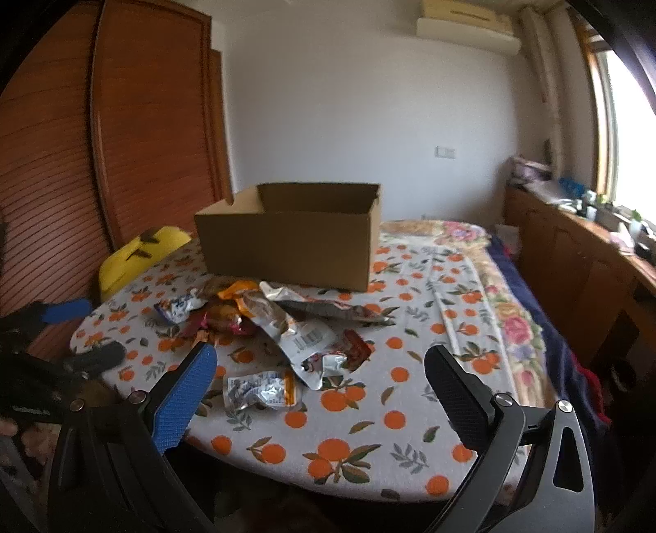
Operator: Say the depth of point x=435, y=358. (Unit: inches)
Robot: Approximately 3.8in.
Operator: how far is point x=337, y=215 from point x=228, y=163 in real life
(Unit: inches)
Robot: Approximately 89.8in.
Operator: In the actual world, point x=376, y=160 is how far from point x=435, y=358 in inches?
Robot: Approximately 83.3in.
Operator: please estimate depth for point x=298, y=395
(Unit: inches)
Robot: Approximately 9.1in.
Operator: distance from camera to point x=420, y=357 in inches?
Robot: Approximately 10.4in.
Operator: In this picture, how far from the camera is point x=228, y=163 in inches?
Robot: Approximately 85.7in.
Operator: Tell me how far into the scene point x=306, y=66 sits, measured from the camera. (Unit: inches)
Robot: Approximately 64.3in.
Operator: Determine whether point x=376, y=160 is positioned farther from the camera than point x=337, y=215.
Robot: Yes.
